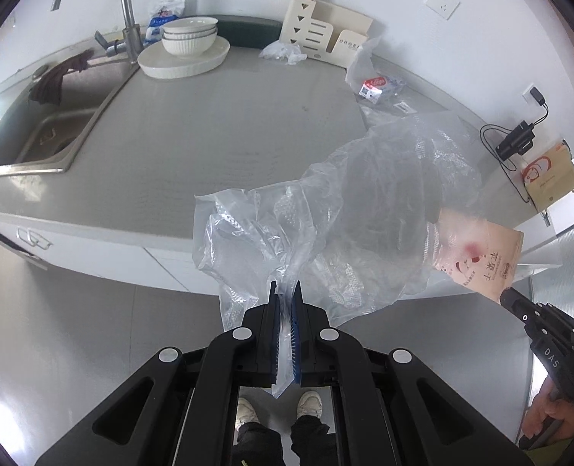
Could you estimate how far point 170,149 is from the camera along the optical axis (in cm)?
28.5

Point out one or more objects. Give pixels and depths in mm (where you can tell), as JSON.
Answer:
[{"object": "steel sink", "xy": [40, 133]}, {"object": "cream utensil holder", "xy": [319, 30]}, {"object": "black charger", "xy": [516, 143]}, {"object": "white plate", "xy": [185, 63], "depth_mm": 346}]

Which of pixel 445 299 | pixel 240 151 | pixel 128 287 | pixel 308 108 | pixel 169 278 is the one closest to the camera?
pixel 240 151

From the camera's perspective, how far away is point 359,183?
0.537 feet

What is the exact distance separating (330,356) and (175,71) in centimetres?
49.1

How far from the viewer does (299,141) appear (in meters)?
0.34

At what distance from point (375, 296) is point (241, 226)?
0.355ft

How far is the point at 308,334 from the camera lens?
0.08 metres

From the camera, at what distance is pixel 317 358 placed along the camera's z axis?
7.1cm

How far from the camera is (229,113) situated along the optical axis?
335 mm

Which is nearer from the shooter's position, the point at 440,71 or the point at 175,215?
the point at 175,215

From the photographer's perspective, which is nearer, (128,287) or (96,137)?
(96,137)

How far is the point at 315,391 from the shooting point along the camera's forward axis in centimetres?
89.5

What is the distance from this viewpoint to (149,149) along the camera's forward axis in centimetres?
27.8

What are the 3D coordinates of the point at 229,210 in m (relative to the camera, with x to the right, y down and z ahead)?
(-0.031, -0.012, 0.123)

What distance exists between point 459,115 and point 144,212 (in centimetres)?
102.0

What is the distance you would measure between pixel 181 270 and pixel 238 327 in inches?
19.35

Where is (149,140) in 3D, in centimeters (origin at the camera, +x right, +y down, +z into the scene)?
(-20.2, -13.6, 28.3)
